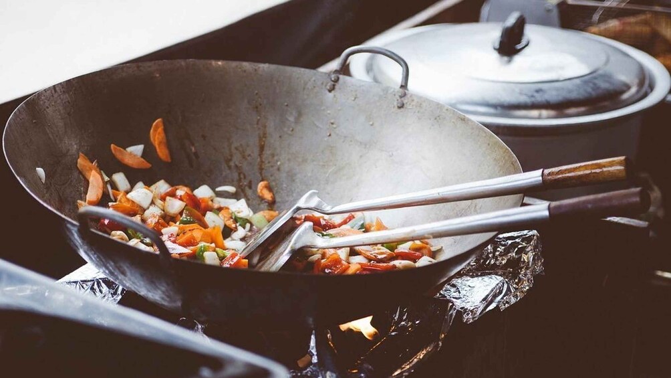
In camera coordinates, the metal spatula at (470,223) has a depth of 75 cm.
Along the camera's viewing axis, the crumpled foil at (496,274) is 96 cm out.
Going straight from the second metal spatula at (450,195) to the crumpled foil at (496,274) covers 18 cm.
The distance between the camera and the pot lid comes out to 114 cm.
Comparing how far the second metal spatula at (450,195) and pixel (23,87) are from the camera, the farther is pixel (23,87).
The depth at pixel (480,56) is 118 cm.
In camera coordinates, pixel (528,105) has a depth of 109 cm.
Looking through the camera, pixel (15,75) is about 95 cm away.
